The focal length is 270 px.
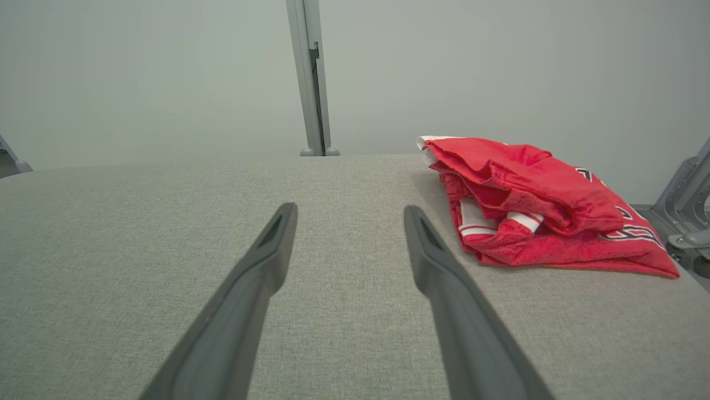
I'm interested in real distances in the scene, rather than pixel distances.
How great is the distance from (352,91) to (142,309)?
584 millimetres

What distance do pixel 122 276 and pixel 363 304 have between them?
22.7 cm

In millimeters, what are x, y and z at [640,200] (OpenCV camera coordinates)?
(855, 18, 767)

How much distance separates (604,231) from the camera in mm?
246

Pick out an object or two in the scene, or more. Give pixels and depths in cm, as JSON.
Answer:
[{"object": "garment", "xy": [532, 200], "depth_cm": 22.1}]

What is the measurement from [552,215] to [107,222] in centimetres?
47.4

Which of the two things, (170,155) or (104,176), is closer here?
(104,176)

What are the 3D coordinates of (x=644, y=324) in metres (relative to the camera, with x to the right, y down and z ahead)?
(0.226, 0.101, 0.196)

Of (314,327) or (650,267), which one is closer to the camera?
(314,327)

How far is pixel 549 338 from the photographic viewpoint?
0.632ft

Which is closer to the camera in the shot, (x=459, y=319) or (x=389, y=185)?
(x=459, y=319)

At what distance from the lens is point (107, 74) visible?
0.664 meters

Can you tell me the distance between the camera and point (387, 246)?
267 millimetres

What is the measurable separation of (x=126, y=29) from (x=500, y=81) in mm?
869

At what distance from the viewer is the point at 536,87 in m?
0.620

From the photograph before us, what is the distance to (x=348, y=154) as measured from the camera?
2.476ft

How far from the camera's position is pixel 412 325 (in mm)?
204

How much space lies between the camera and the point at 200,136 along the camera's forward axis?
74.7cm
